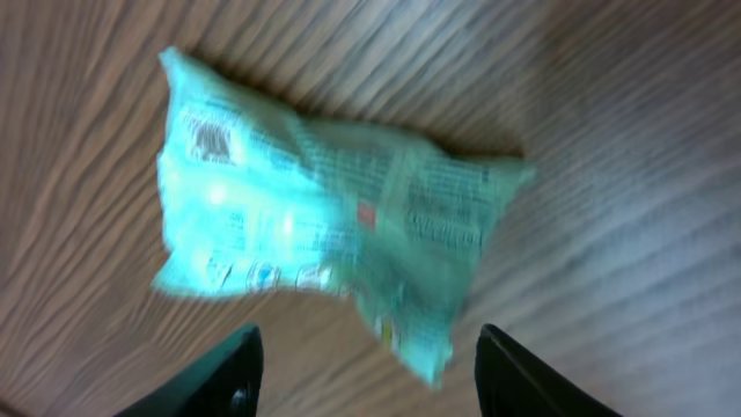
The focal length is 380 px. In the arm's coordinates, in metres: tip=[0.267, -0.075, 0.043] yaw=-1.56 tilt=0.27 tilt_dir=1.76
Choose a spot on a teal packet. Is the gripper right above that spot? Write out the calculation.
Teal packet: pixel (324, 220)
Where the gripper would land: (398, 256)
Error right in the picture ≈ -0.023 m
Error up in the picture ≈ 0.015 m
Picture right, in the arm's axes = (cos(yaw), sin(yaw)) = (cos(-1.56), sin(-1.56)) = (0.011, -1.000)
Picture up, in the arm's axes = (-sin(yaw), cos(yaw)) = (1.000, 0.011)
Move = error right × picture right + error up × picture up = -0.023 × (0.011, -1.000) + 0.015 × (1.000, 0.011) = (0.015, 0.023) m
New position = tip + move = (0.267, -0.075) + (0.015, 0.023) = (0.282, -0.052) m
Length of the move = √(0.015² + 0.023²) = 0.027 m
Lined up (within 0.02 m)? 0.027 ≥ 0.02, so no
